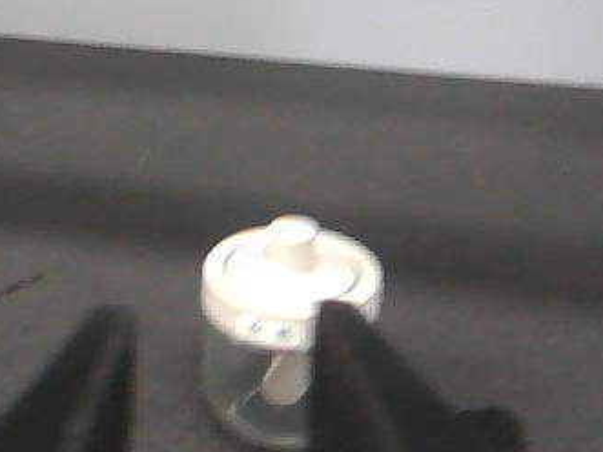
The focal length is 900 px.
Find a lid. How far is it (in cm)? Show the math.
Location: (268, 276)
Endpoints: (203, 283), (381, 283)
Size in the image = 381 - 203 = 178 px
Real size ≈ 8.1 cm
Distance from the camera = focal length · real size / size in the image = 900 · 8.1 / 178 = 41.0 cm
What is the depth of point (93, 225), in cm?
61.8
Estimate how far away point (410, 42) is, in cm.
94.1
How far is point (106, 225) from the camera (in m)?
0.619
